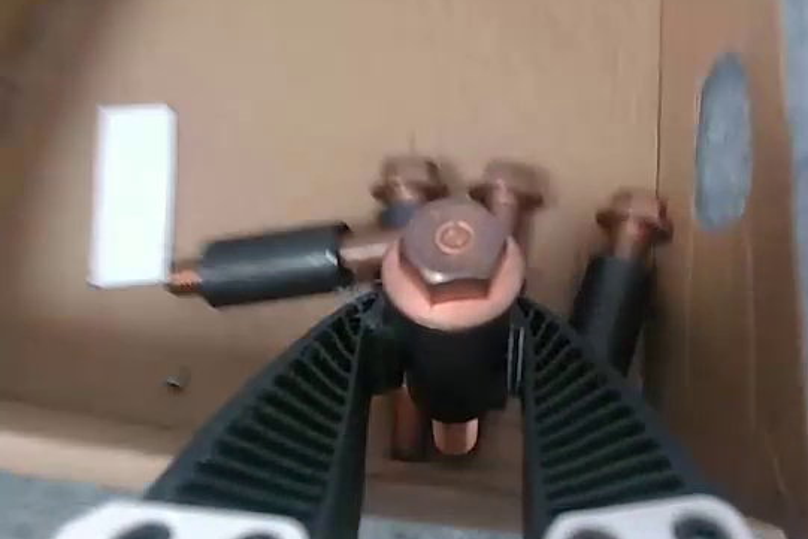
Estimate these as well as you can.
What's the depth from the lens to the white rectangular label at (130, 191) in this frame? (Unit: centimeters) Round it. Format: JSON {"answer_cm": 21}
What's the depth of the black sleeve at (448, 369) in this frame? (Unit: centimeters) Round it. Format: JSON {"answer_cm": 12}
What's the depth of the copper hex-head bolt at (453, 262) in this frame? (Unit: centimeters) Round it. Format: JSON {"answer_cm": 11}
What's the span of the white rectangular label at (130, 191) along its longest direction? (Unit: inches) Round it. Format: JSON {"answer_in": 2}
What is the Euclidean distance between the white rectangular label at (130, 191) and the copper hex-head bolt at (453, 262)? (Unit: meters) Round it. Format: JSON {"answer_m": 0.14}
